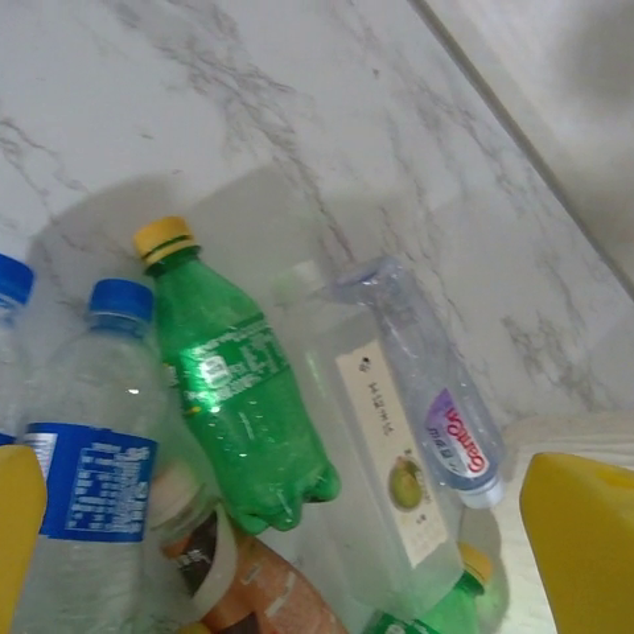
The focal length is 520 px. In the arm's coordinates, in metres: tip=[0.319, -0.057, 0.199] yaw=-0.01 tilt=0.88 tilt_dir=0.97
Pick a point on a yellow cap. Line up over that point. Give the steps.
Yellow cap: pixel (165, 237)
Going straight down, the gripper lands at: (97, 438)
Gap right in the picture ≈ 0.032 m
Gap up in the picture ≈ 0.095 m
Picture right, in the arm's axes = (cos(yaw), sin(yaw)) = (cos(-0.01), sin(-0.01)) = (1.000, -0.010)
Picture up, in the arm's axes = (-sin(yaw), cos(yaw)) = (0.010, 1.000)
Move = gap right * picture right + gap up * picture up = 0.032 * (1.000, -0.010) + 0.095 * (0.010, 1.000) = (0.033, 0.095) m
New position = tip + move = (0.319, -0.057) + (0.033, 0.095) = (0.352, 0.038) m
Distance to move = sqrt(0.033^2 + 0.095^2) = 0.101 m
Lined up before moving (within 0.02 m)? 0.101 >= 0.02, so no
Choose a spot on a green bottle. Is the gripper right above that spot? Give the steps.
Green bottle: pixel (223, 359)
Going straight down, the gripper lands at: (97, 438)
Gap right in the picture ≈ 0.054 m
Gap up in the picture ≈ 0.034 m
Picture right, in the arm's axes = (cos(yaw), sin(yaw)) = (cos(-0.01), sin(-0.01)) = (1.000, -0.010)
Picture up, in the arm's axes = (-sin(yaw), cos(yaw)) = (0.010, 1.000)
Move = gap right * picture right + gap up * picture up = 0.054 * (1.000, -0.010) + 0.034 * (0.010, 1.000) = (0.054, 0.033) m
New position = tip + move = (0.319, -0.057) + (0.054, 0.033) = (0.373, -0.024) m
Distance to move = sqrt(0.054^2 + 0.033^2) = 0.063 m
Lined up (within 0.02 m)? 0.063 >= 0.02, so no
